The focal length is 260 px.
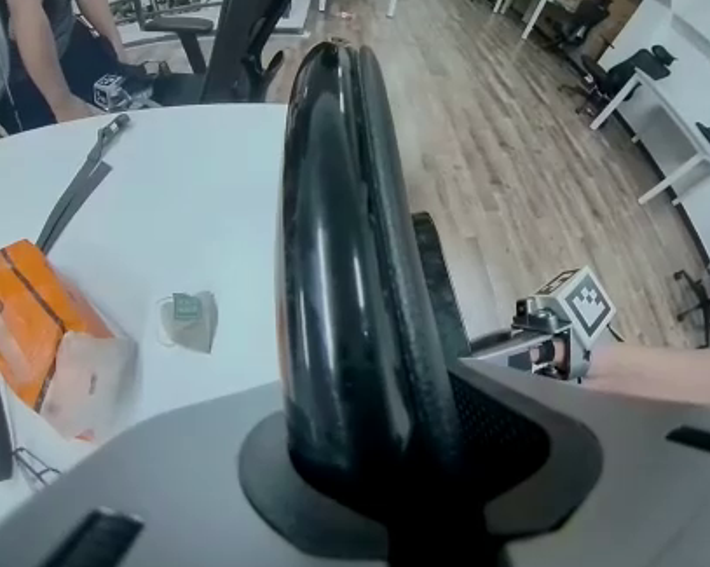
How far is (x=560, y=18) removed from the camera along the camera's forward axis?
5.577 feet

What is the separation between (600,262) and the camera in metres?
1.147

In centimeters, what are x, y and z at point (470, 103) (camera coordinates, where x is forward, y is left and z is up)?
(147.3, -78.9, 128.8)

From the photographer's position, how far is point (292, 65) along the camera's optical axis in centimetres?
143.8

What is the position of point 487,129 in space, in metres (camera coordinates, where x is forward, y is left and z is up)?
(1.398, -0.860, 1.019)

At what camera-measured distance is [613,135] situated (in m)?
1.653

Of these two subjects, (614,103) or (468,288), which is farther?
(614,103)

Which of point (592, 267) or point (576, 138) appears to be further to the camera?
point (576, 138)

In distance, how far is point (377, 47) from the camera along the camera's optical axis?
1.608 meters

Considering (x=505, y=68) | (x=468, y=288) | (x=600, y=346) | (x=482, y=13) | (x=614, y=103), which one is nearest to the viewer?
(x=600, y=346)

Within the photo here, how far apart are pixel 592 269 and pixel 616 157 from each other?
5.262 ft

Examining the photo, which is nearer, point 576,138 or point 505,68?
point 576,138

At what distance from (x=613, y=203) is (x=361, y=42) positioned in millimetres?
2443

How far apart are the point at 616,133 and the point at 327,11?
3472 mm

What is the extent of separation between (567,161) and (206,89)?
219.0 cm

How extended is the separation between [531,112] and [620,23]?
96.72 inches

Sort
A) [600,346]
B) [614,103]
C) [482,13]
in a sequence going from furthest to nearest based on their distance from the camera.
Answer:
[482,13], [614,103], [600,346]

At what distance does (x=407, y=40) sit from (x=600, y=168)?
209.8cm

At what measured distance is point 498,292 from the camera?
3.487 ft

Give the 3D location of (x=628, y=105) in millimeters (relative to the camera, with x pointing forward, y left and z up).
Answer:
(1592, -3239, 2055)

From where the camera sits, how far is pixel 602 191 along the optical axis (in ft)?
4.415

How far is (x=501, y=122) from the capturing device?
4.743 feet

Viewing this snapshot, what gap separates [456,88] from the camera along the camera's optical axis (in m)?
1.523
